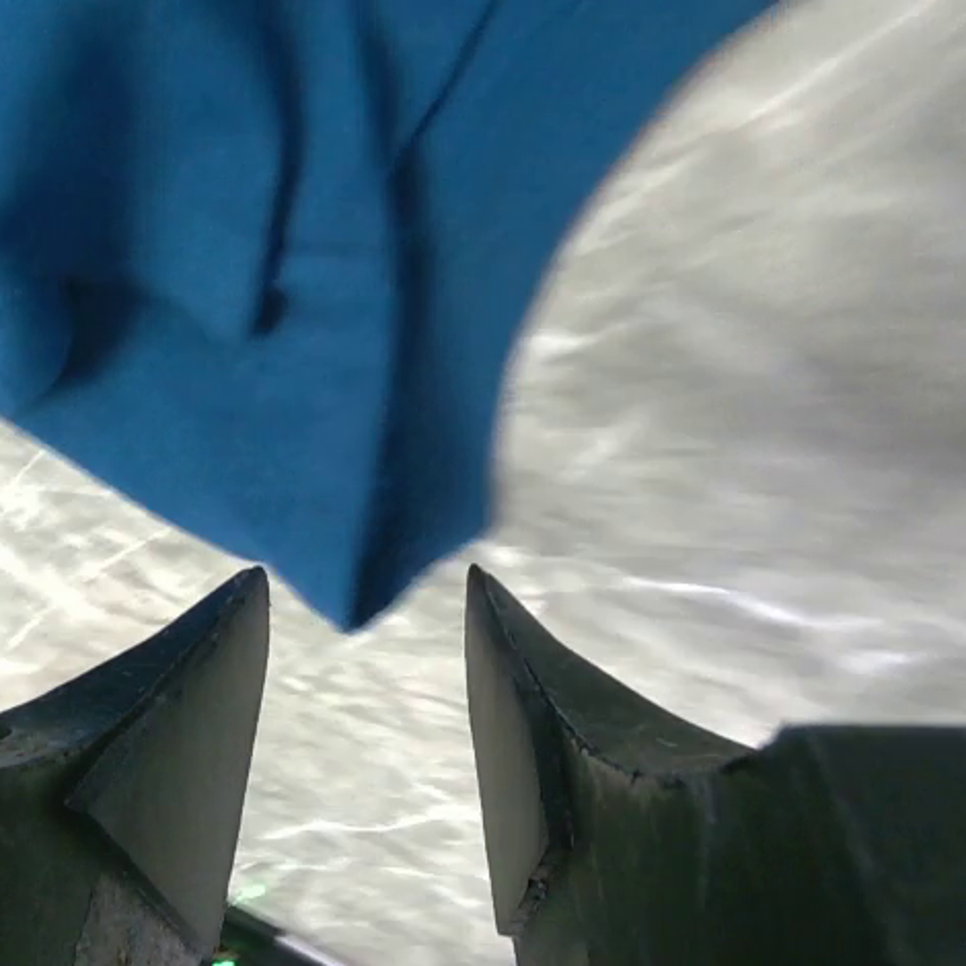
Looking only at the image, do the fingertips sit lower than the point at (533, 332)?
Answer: Yes.
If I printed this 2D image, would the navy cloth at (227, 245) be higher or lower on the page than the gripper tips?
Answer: Higher.
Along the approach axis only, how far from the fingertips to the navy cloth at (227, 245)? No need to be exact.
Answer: Approx. 7 centimeters.
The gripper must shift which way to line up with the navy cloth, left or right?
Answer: Left.
